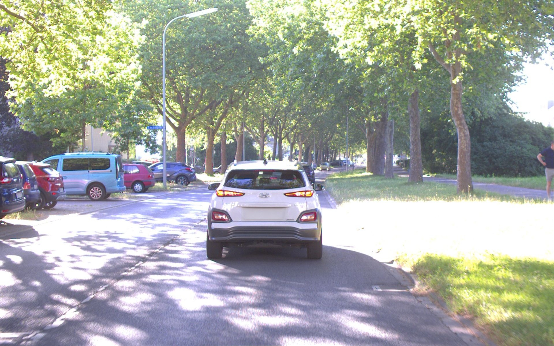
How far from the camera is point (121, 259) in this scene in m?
15.7

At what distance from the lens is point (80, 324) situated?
9385mm

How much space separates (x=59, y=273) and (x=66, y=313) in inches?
141

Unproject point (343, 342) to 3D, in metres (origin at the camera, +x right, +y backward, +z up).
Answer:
(0.58, -8.41, -1.47)

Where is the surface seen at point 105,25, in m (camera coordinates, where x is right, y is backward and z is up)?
(-4.89, -28.54, 4.14)

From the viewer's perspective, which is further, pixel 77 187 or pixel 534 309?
pixel 77 187

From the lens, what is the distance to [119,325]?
9328 mm

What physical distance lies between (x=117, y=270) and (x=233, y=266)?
5.52 ft

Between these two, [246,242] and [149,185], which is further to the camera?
[149,185]

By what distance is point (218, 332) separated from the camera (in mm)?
8903

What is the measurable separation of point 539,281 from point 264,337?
149 inches

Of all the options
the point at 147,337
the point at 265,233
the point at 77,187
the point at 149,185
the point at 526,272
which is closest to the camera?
the point at 147,337

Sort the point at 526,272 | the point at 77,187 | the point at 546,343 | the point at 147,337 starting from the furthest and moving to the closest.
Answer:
the point at 77,187 → the point at 526,272 → the point at 147,337 → the point at 546,343

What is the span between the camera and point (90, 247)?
17919 mm

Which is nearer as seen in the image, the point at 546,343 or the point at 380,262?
the point at 546,343

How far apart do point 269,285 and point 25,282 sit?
317cm

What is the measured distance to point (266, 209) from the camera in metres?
14.3

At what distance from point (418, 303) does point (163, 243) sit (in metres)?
8.82

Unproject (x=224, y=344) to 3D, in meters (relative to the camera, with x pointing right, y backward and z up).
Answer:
(-0.42, -8.27, -1.45)

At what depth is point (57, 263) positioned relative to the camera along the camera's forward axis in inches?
596

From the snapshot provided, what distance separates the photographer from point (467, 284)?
11.1m

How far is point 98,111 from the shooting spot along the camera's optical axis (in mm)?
38901

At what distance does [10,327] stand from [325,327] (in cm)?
296
